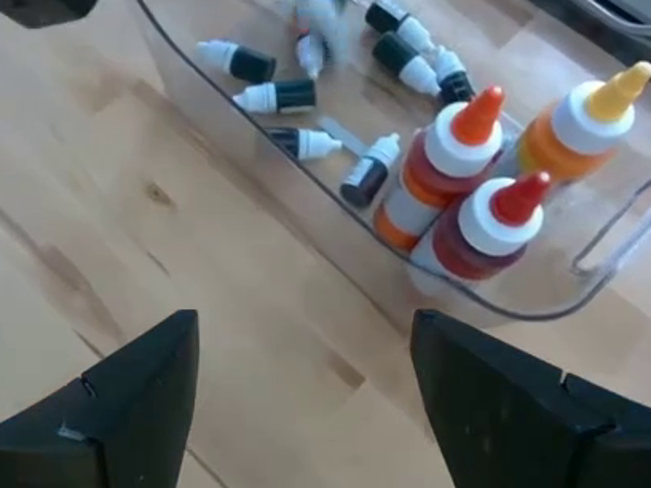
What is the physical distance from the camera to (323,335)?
278mm

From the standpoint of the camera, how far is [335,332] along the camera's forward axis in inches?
11.02

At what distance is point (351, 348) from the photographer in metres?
0.278

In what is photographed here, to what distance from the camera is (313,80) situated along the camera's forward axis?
0.316 meters

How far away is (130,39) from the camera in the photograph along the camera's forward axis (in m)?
0.328

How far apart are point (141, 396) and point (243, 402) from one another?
8.09 inches

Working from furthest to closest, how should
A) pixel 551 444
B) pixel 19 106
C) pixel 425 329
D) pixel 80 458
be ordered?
pixel 19 106, pixel 425 329, pixel 551 444, pixel 80 458

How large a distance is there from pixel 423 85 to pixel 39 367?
0.274 m

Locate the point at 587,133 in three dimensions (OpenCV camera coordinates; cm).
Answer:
(10.4, -4.4, 22.0)

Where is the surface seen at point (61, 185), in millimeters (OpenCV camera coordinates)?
(-154, -34, 288)

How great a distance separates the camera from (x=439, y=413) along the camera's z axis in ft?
0.335

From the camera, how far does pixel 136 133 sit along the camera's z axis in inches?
12.02

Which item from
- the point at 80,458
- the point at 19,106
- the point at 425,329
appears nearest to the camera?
the point at 80,458

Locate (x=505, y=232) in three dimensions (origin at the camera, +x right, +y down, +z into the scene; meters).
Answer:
(0.065, -0.004, 0.199)

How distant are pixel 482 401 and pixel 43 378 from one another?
24.1cm

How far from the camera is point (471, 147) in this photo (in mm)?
209

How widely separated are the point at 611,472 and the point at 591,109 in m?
0.190

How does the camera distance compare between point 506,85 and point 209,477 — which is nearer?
point 209,477

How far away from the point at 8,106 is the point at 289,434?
257 millimetres

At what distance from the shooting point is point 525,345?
0.956 ft

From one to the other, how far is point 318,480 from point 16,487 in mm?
238

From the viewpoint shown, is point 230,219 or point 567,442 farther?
point 230,219

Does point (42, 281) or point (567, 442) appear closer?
point (567, 442)
